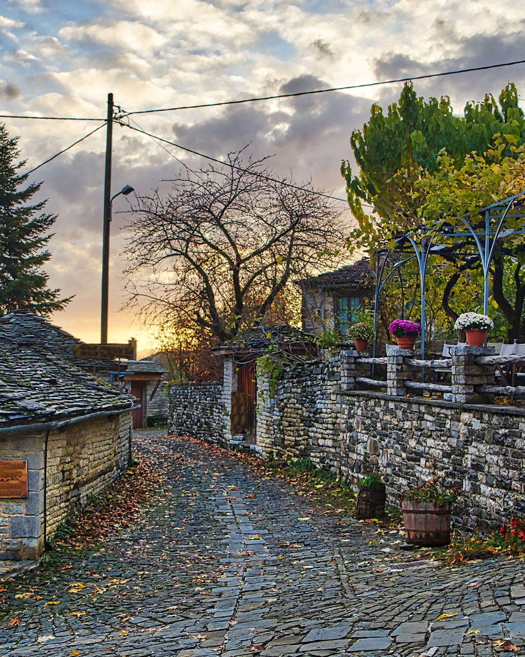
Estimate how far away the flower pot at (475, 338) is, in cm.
874.2
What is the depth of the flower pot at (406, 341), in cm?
1114.1
